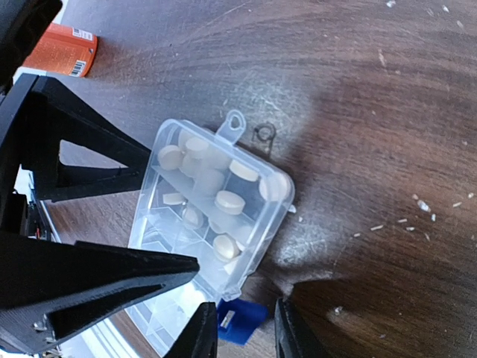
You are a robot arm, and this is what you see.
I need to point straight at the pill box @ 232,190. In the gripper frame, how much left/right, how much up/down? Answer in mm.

Left: 5 millimeters, up: 41 millimeters.

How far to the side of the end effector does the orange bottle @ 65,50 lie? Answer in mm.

Left: 181 millimeters.

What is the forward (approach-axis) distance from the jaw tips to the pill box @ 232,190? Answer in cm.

Approximately 2.9 centimeters.

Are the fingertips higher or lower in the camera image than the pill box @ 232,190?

Lower.

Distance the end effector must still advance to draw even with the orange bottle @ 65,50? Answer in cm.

Approximately 16.2 centimeters.

